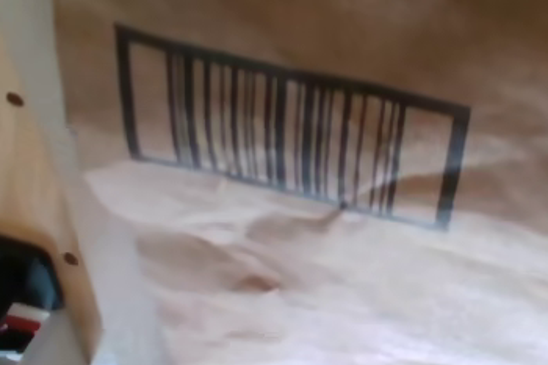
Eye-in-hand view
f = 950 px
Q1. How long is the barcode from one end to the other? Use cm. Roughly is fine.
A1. 8 centimetres

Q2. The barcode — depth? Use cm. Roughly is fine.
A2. 20 centimetres

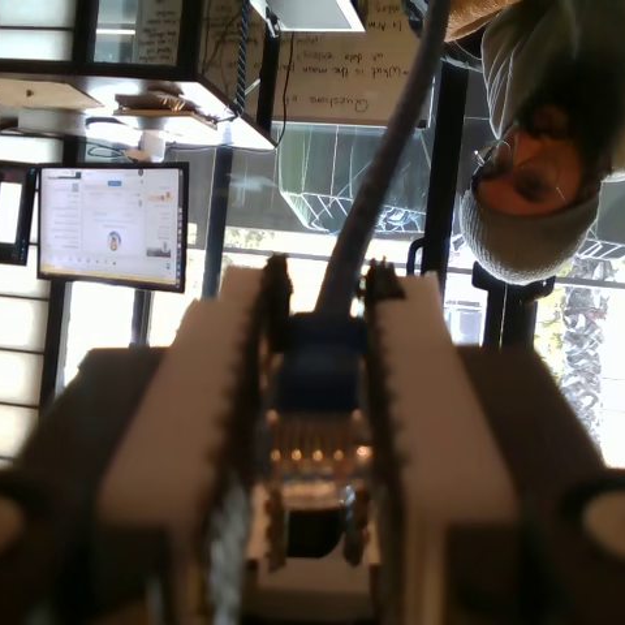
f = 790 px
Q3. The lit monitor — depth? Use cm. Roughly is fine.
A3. 210 centimetres

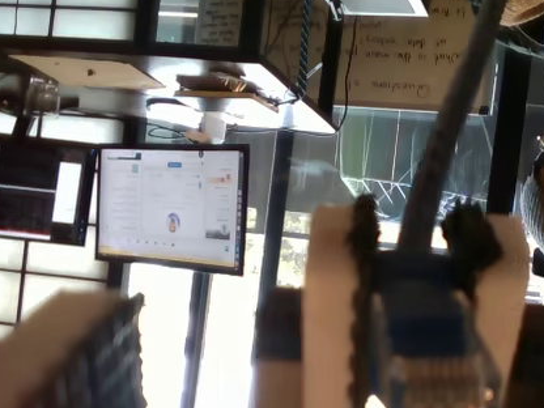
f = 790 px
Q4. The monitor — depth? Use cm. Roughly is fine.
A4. 210 centimetres

